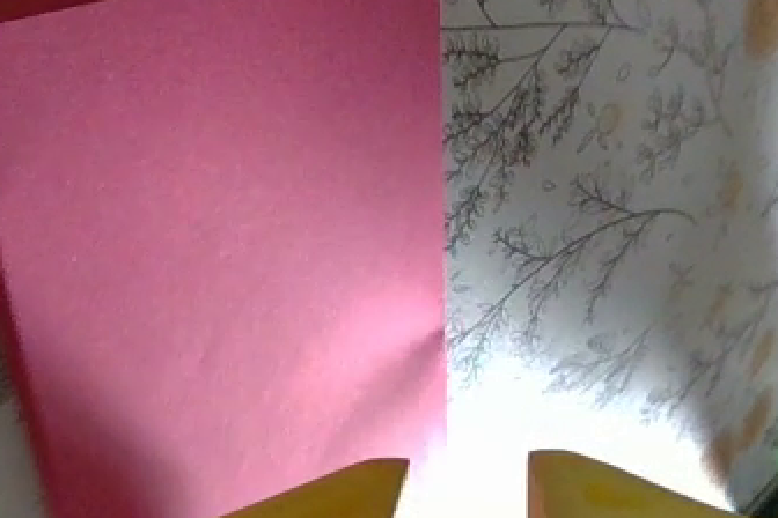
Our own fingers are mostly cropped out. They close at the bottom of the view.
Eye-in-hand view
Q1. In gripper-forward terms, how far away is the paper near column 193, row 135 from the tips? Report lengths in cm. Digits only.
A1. 5.5

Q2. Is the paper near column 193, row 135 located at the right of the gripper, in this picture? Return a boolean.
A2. false

